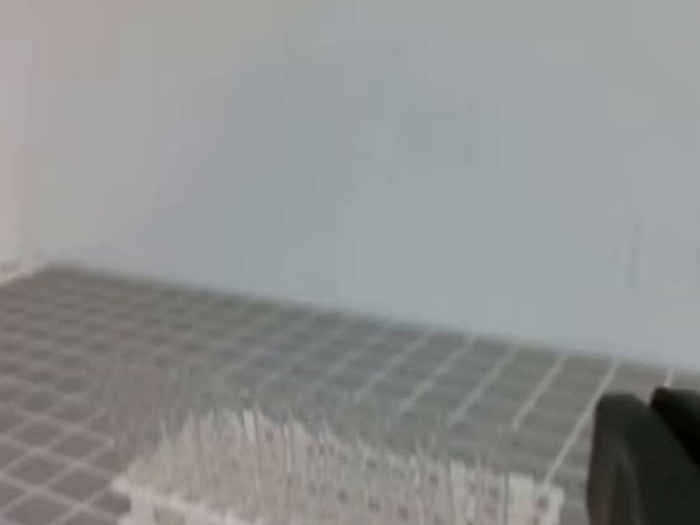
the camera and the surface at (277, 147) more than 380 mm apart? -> Yes.
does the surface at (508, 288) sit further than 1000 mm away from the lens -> No.
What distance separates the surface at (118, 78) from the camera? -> 949 mm.
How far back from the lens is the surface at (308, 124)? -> 836 mm.
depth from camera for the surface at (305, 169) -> 857 mm.
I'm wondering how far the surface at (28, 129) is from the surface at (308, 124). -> 445 mm.
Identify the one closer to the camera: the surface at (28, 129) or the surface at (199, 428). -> The surface at (199, 428).
